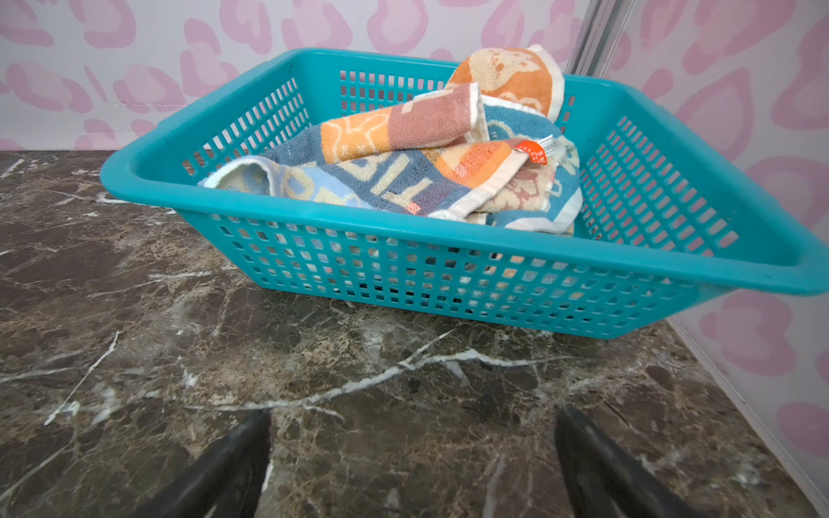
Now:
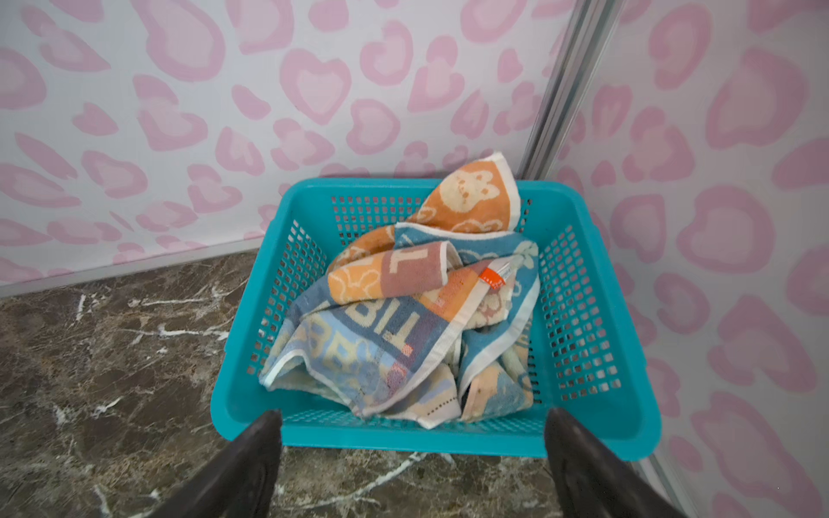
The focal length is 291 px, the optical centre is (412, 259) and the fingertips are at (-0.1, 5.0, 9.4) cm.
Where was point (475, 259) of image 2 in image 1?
[507, 137]
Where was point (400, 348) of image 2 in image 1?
[403, 205]
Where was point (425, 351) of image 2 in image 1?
[439, 210]
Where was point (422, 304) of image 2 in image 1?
[438, 169]
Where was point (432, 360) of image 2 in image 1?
[448, 215]
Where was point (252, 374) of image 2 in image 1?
[189, 171]
